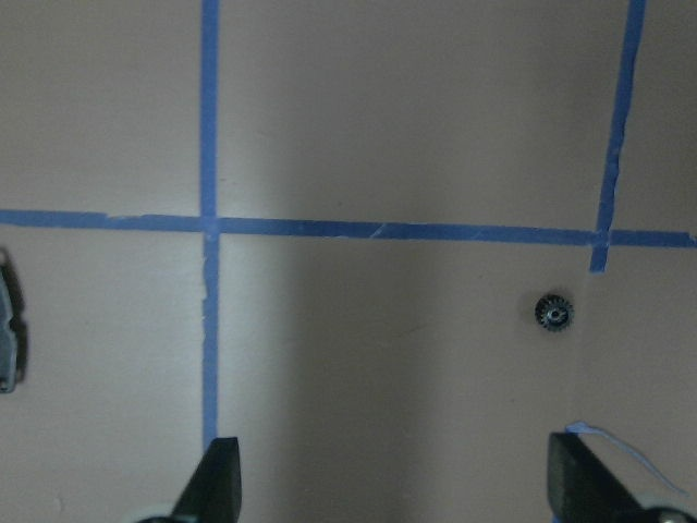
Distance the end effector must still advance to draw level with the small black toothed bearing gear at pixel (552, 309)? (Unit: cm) 15.9 centimetres
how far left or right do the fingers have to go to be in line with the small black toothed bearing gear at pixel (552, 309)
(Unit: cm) Right: 11.2 centimetres
